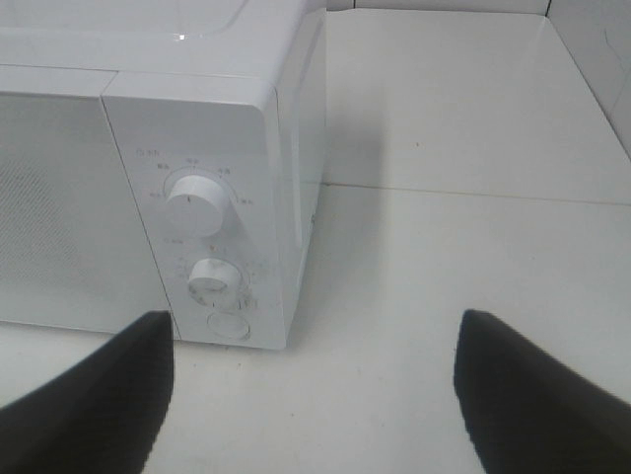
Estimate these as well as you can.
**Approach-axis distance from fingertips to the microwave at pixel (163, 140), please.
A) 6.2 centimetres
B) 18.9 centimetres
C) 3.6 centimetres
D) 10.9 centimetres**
B

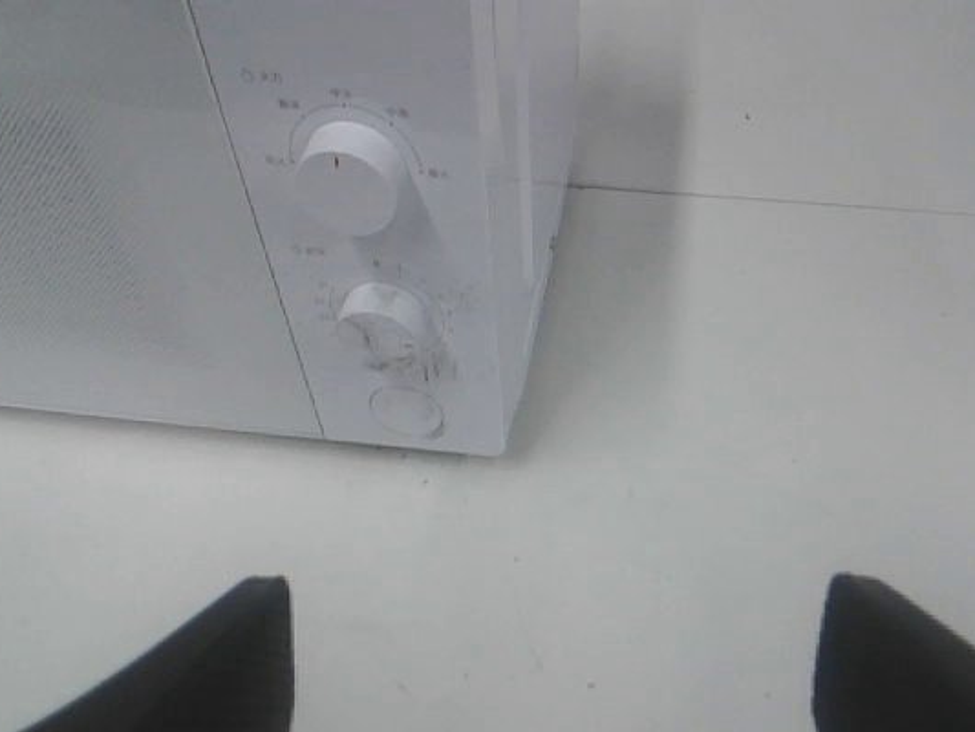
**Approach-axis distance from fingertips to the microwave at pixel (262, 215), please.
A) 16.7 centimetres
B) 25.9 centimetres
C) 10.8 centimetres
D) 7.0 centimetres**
B

